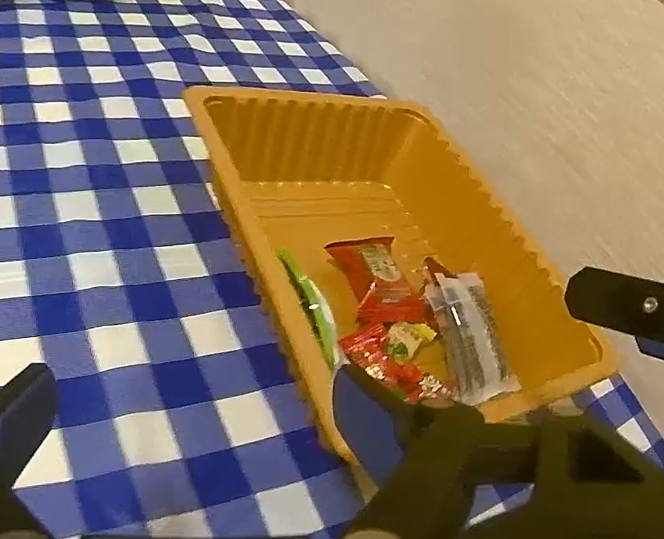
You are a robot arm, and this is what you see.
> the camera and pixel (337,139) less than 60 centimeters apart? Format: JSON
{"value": true}
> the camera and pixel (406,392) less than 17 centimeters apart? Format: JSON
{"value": false}
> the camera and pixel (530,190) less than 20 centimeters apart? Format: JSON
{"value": false}
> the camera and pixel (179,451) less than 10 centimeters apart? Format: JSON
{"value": false}
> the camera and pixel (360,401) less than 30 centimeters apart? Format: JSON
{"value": true}
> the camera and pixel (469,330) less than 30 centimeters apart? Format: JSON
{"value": false}
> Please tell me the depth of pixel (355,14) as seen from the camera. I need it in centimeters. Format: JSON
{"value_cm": 64.7}
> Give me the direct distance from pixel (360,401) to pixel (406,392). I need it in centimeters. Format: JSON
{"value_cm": 22.6}
